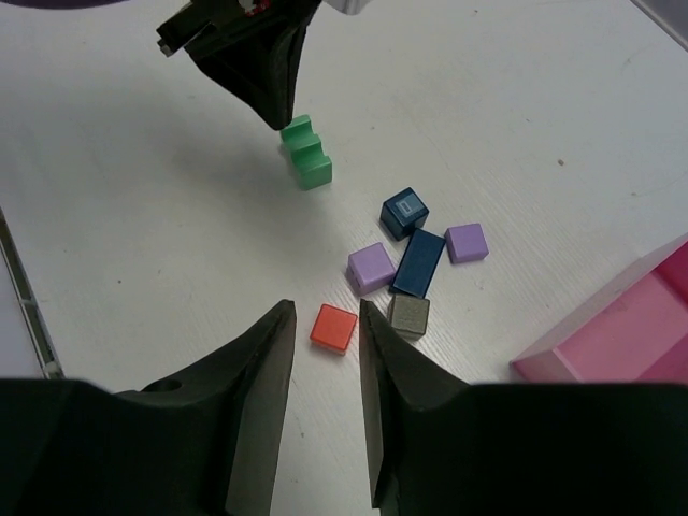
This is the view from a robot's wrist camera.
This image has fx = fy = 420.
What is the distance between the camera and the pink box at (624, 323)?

approximately 14.0 inches

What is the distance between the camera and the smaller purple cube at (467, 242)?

approximately 14.4 inches

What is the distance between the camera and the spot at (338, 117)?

approximately 16.7 inches

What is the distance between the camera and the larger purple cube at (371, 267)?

approximately 13.4 inches

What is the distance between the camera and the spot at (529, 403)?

approximately 1.3 inches

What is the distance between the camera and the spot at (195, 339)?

approximately 13.7 inches

